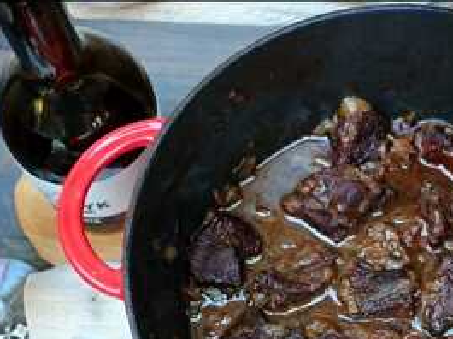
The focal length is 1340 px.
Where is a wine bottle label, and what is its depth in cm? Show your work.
Location: (100, 194)
Endpoints: (43, 194), (132, 190)
Apparent size = sqrt((132 - 43)^2 + (194 - 190)^2) = 89 px
Physical size: about 5.5 cm
Distance from the camera = focal length * physical size / apparent size = 1340 * 5.5 / 89 = 82.8 cm
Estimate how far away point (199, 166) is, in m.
0.82
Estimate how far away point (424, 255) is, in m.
0.82
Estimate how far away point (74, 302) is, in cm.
89.4
